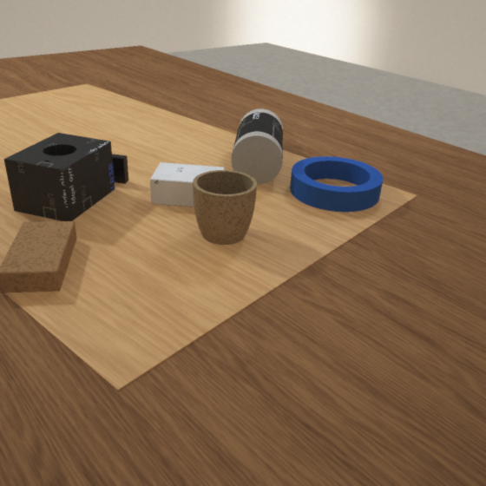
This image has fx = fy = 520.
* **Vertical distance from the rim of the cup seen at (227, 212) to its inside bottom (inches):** 2.1
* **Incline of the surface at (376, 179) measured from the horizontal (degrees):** 0
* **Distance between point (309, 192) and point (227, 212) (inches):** 5.4
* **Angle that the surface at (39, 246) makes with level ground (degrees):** 0
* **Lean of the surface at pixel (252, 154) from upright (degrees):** 0
